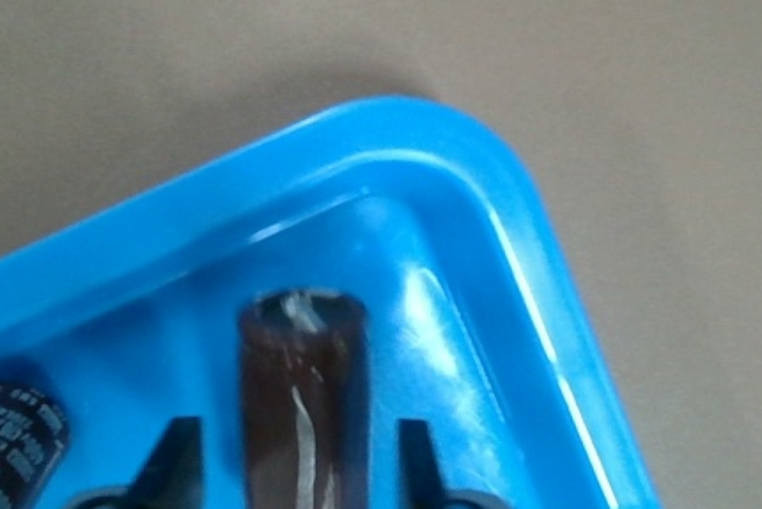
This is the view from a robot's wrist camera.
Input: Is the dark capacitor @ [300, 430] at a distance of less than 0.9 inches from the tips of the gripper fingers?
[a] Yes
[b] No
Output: b
